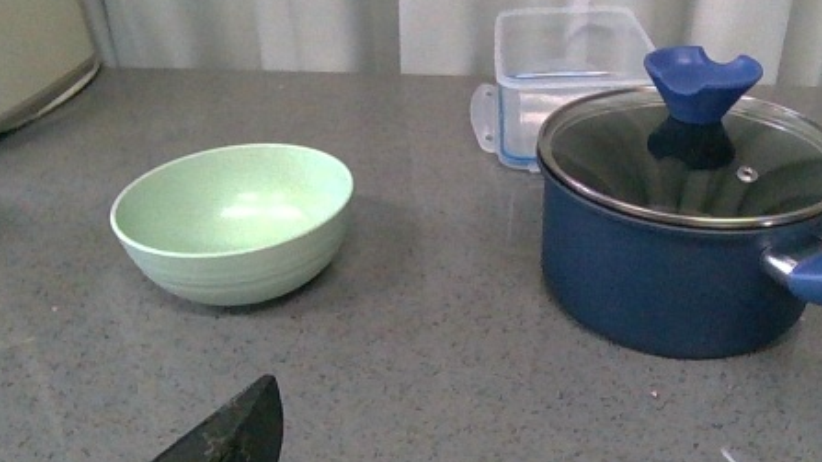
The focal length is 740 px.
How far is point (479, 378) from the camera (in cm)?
37.9
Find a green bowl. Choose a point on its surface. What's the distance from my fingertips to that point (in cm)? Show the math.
Where the fingertips would meet: pixel (566, 396), depth ~ 10.0 cm
Green bowl: pixel (234, 221), depth ~ 48.4 cm
Forward = object depth - fingertip depth = 48.4 - 10.0 = 38.4 cm
Right of the fingertips ~ -18.9 cm
Down from the fingertips ~ -2.9 cm
Total distance = sqrt(forward**2 + right**2 + down**2) = sqrt(38.4**2 + (-18.9)**2 + (-2.9)**2) = 42.9 cm
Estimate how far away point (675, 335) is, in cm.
38.2
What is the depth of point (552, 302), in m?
0.43
